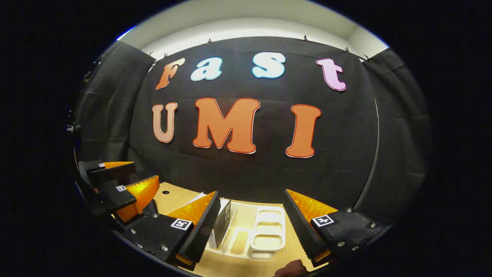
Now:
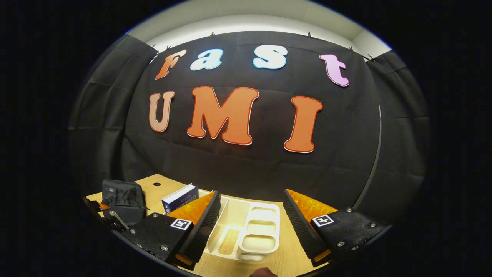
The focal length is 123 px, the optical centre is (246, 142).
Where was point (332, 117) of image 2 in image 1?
[330, 123]
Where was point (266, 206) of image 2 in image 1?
[272, 209]
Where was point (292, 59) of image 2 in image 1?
[290, 66]
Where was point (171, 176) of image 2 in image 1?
[178, 184]
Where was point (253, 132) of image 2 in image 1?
[256, 141]
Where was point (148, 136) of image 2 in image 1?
[153, 146]
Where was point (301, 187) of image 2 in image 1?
[302, 190]
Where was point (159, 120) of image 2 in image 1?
[164, 132]
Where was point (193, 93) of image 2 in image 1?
[196, 105]
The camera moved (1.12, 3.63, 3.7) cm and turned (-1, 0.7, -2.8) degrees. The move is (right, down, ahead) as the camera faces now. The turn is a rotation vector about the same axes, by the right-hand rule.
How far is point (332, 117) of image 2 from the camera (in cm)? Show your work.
Match in image 1: (330, 123)
Lens distortion: too large to triangulate
Depth by eye ≈ 48.9 cm
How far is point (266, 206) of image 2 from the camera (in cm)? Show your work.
Match in image 1: (272, 209)
Lens distortion: too large to triangulate
Depth by eye ≈ 34.7 cm
